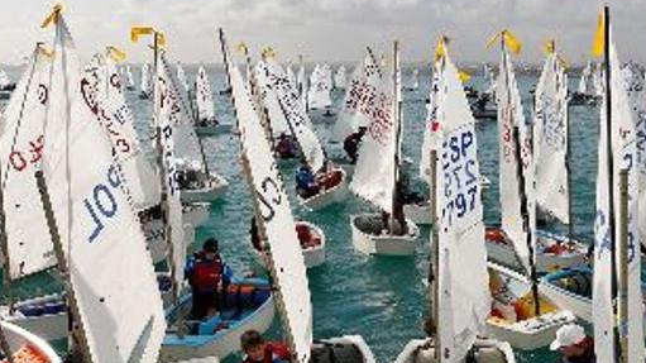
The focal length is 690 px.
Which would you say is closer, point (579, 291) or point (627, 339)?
point (627, 339)

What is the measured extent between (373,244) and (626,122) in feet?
59.8

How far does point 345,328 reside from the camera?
2063cm

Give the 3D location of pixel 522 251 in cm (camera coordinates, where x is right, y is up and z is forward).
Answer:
(541, -188, 1802)

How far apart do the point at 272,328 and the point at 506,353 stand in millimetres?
7860

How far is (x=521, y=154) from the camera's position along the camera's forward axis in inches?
780

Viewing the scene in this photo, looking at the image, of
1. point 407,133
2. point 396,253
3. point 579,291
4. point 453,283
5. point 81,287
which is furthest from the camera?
point 407,133

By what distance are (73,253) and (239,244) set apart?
65.8 ft

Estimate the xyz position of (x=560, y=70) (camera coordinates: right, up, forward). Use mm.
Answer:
(8485, 3929, 23883)

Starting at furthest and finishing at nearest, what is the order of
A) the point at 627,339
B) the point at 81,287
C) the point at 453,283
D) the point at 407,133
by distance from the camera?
the point at 407,133 → the point at 453,283 → the point at 81,287 → the point at 627,339

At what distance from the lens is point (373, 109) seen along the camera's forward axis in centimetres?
2659

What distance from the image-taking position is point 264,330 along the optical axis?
19.5m

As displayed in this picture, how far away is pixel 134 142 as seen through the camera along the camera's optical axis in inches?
1067

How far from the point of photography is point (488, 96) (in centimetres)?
7632

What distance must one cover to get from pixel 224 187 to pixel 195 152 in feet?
9.00

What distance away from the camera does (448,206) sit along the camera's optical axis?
12782 mm

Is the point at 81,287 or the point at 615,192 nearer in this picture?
the point at 615,192

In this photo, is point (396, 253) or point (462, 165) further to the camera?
point (396, 253)

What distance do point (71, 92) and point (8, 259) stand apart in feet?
24.8

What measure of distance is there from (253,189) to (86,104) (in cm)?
303

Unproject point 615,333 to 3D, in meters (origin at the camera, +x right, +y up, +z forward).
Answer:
(3.45, -1.79, 7.74)

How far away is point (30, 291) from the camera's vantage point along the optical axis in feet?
81.3

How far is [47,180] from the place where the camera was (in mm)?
10712
